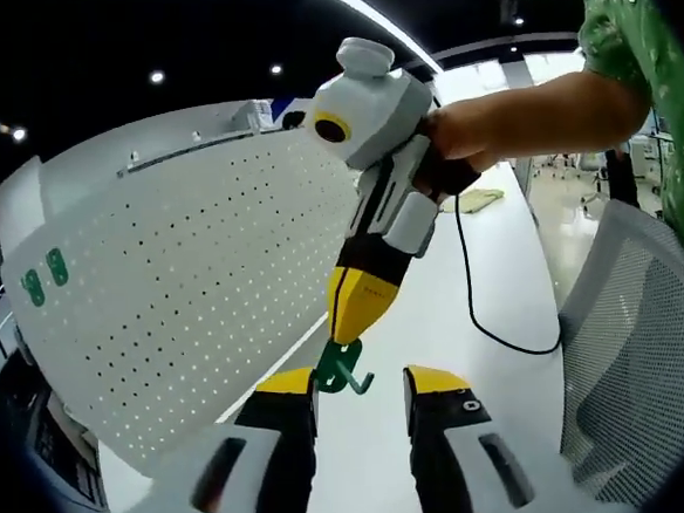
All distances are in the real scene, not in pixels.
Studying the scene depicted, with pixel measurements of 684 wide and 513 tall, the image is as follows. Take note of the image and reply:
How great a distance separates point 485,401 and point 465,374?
4.9 centimetres

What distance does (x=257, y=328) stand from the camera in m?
0.370

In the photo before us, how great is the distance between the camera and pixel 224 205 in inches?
13.30

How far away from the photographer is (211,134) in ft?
8.250

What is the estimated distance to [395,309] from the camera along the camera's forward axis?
43.3 cm

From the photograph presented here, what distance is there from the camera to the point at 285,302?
0.418 m

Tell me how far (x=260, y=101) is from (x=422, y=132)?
3142mm

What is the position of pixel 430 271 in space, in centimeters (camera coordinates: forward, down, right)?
(50.8, 3.2, 18.9)

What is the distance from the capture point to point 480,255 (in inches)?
18.93

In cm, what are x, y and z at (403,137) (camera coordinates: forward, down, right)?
(13.6, -7.3, 3.7)

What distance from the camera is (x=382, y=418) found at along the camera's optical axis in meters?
0.239

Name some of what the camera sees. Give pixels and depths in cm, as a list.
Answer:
- green hook [341,369]: 14.6 cm
- white pegboard [186,271]: 28.9 cm

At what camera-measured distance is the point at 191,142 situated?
184.3cm

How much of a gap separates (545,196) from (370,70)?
3.783 m

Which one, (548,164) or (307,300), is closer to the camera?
(307,300)

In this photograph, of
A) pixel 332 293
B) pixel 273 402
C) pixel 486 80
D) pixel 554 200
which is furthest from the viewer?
pixel 486 80

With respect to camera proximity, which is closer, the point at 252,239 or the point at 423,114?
the point at 423,114

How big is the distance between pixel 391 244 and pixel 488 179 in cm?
126.8
